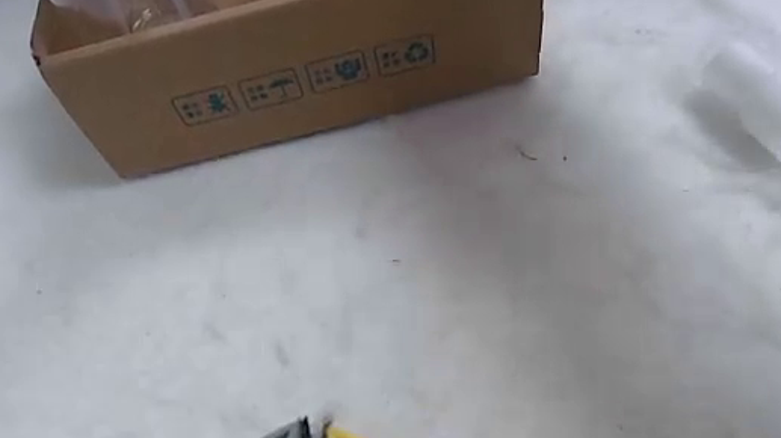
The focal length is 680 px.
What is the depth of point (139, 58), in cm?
23.8
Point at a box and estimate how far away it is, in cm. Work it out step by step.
Pixel: (296, 52)
Edge pixels: (33, 61), (538, 61)
Size in the image = 538 - 33 = 505 px
Physical size ≈ 17.9 cm
Distance = focal length · physical size / size in the image = 680 · 17.9 / 505 = 24.1 cm
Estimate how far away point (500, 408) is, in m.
0.20
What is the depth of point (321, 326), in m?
0.23
